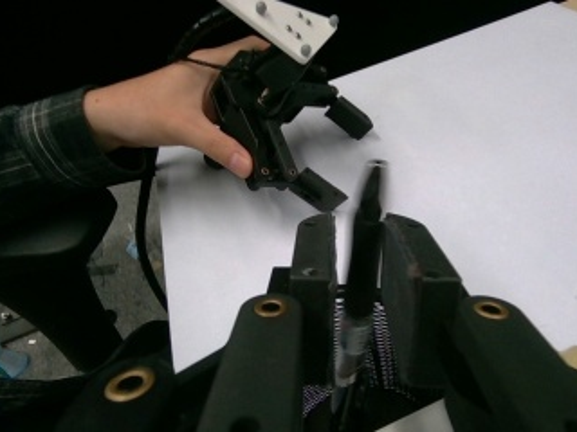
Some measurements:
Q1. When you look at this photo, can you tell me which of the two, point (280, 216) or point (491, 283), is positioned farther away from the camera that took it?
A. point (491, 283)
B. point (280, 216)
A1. B

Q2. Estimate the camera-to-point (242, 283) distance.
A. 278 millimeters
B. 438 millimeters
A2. A

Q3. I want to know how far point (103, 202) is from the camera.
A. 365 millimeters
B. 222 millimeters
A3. A

